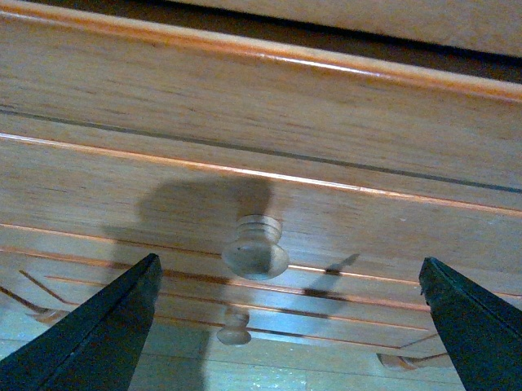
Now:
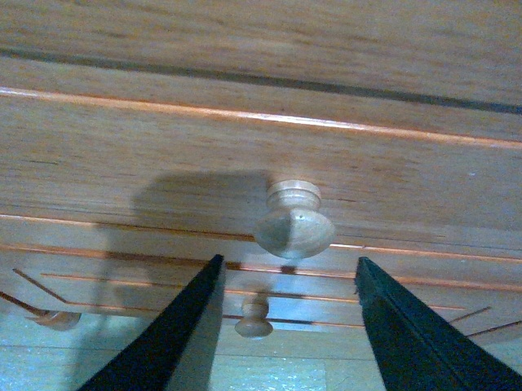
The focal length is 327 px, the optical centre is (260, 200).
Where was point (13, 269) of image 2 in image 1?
[19, 270]
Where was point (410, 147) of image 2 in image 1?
[348, 197]
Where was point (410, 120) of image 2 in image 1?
[345, 178]
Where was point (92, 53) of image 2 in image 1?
[98, 120]
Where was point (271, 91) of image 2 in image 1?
[233, 153]
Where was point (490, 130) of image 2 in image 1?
[410, 189]
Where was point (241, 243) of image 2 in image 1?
[219, 261]
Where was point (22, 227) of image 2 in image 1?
[31, 236]
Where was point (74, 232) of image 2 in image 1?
[76, 243]
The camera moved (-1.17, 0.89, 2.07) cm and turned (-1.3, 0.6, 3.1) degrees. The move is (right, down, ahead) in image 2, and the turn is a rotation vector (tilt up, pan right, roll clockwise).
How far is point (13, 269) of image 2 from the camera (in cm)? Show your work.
In image 1: (19, 270)
Lens distortion: small
With the camera's turn undone = (19, 270) rotated by (1.3, -0.6, -3.1) degrees = (19, 276)
Disparity in y = 276 − 269 = 7 px, too small to triangulate
Depth by eye ≈ 18.5 cm
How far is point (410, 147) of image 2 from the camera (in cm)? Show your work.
In image 1: (348, 197)
Lens distortion: small
With the camera's turn undone = (348, 197) rotated by (1.3, -0.6, -3.1) degrees = (344, 185)
Disparity in x = 344 − 410 = -66 px
Pixels from centre = 344 − 260 = 84 px
Depth = (focal length × move right − pixels from centre × move ahead) / disparity = (327 × (-1.17) − 84 × 2.07) / (-66) = (-382.59 − 173.88) / (-66) = -556.47 / (-66) = 8.4 cm
